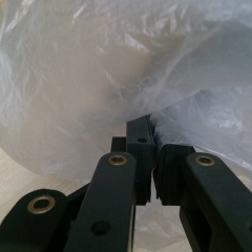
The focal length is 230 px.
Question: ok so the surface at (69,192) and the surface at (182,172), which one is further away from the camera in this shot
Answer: The surface at (69,192) is further away.

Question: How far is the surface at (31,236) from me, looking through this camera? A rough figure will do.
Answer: 5 cm, roughly.

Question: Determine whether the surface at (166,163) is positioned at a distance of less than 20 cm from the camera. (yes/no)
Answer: Yes

